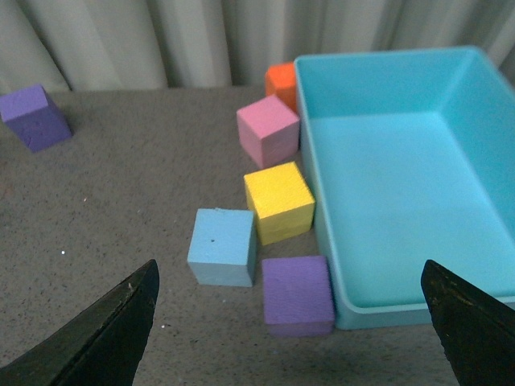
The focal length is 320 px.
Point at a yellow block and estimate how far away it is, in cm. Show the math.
Pixel: (279, 197)
Edge pixels: (270, 168), (291, 237)
Size in pixels = √((291 − 270)² + (237 − 168)²) = 72 px
Physical size ≈ 8.2 cm
Distance from the camera = focal length × physical size / size in pixels = 320 × 8.2 / 72 = 36.4 cm
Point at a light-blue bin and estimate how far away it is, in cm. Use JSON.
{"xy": [408, 130], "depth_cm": 46.2}
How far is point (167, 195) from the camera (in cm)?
41.7
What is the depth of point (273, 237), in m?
0.360
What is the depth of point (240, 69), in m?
0.573
